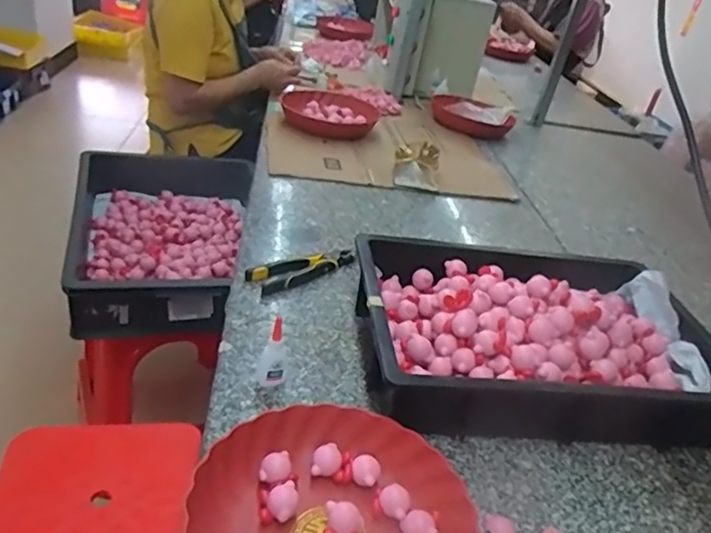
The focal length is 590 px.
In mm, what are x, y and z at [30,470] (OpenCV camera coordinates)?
(-433, 271, 767)

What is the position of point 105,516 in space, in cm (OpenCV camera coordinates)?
(-32.9, 32.9, 75.6)

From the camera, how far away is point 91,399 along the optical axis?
117.3 centimetres

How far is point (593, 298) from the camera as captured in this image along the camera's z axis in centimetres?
77.9

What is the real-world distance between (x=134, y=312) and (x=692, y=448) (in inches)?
34.06

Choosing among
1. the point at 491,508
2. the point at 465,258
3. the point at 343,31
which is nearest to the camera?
the point at 491,508

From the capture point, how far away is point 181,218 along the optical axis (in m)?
1.354

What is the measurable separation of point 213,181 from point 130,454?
85.5 centimetres

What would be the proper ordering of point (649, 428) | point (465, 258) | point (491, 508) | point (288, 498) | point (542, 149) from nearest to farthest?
point (288, 498) < point (491, 508) < point (649, 428) < point (465, 258) < point (542, 149)

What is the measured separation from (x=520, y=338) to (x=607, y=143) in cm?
139.9

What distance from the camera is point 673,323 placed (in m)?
0.782

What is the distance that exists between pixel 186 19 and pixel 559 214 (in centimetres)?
92.9

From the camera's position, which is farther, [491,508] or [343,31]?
[343,31]

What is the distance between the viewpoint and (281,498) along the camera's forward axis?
1.670ft

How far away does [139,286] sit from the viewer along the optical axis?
1.008 metres

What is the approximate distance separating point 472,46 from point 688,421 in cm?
137.5

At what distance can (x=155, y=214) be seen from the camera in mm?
1370

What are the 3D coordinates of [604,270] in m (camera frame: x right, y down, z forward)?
(0.373, 0.007, 0.896)

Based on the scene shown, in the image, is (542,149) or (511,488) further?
(542,149)

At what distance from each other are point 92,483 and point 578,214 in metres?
1.048

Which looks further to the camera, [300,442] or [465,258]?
[465,258]

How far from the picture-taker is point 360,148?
138.8 centimetres

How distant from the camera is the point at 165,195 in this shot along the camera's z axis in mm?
1457
